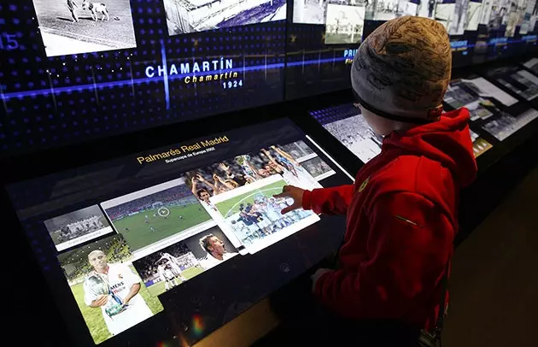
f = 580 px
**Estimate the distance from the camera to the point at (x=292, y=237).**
1.50 metres

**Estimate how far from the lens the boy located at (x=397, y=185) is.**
1.15 metres

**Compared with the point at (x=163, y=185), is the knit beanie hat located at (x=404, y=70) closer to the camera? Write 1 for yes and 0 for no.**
1

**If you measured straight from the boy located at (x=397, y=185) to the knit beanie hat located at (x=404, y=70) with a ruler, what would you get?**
0.23 metres

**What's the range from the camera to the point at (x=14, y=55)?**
1.36 metres

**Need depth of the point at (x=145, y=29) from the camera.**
1.53 metres

